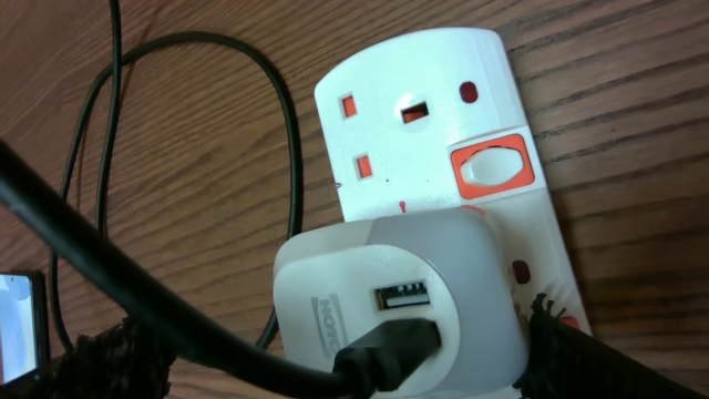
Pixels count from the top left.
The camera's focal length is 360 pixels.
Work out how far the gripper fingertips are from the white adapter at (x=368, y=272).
0.7 inches
